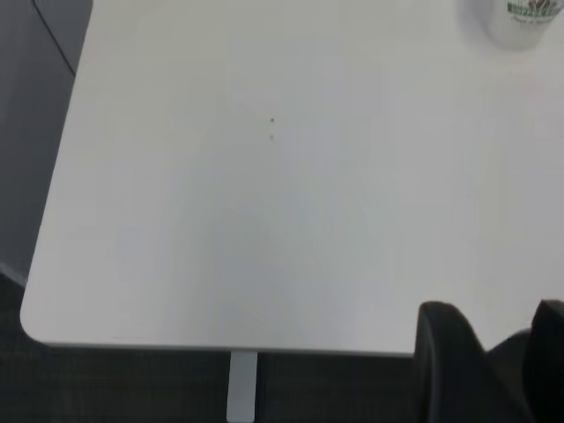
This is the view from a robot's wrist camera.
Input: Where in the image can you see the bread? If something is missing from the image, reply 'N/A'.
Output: N/A
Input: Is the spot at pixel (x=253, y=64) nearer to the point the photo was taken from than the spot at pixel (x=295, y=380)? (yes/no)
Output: yes
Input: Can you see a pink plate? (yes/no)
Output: no
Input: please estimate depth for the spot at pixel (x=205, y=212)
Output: about 0.521 m
